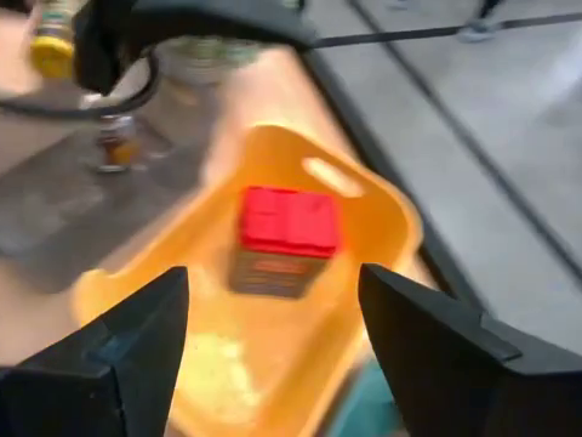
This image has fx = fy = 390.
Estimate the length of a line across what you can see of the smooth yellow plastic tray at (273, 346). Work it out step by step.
Physical span ≈ 14.3 cm
Edges: (190, 204), (346, 371)
Span in pixels = √((346 - 190)² + (371 - 204)²) = 229 px
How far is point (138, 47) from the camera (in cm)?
16.6
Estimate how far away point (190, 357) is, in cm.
27.6
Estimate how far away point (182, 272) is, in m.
0.10
